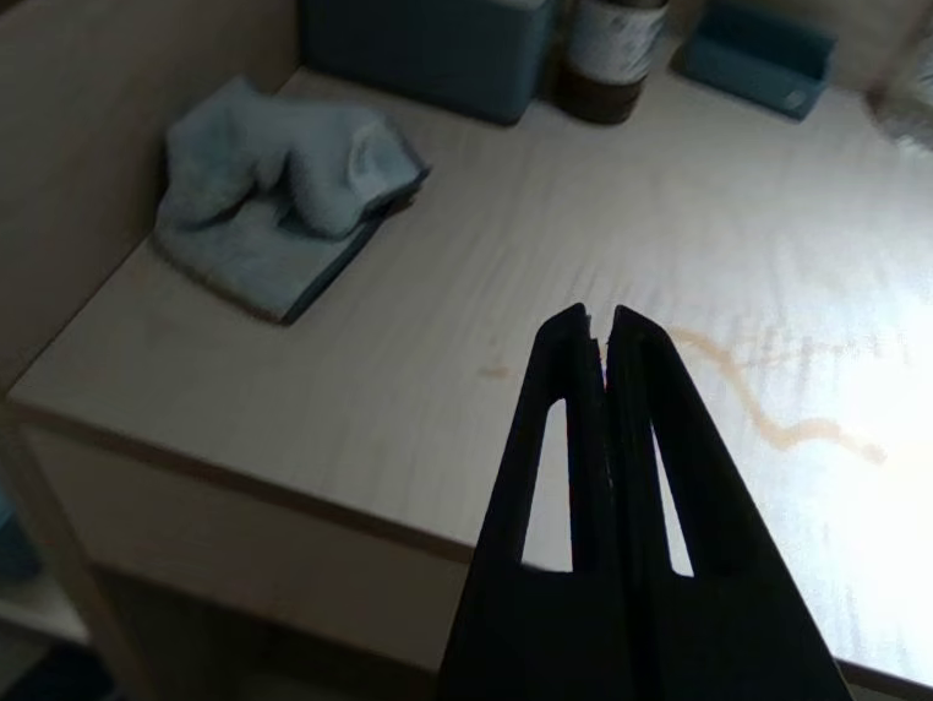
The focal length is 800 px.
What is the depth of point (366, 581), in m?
0.400
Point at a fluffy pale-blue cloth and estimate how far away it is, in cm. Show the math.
Pixel: (294, 172)
Edges: (187, 272), (345, 103)
Size in the image = √((345 − 187)² + (272 − 103)²) = 231 px
Real size ≈ 12.6 cm
Depth = focal length × real size ÷ size in the image = 800 × 12.6 ÷ 231 = 43.6 cm
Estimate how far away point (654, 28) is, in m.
0.528
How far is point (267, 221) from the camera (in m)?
0.433
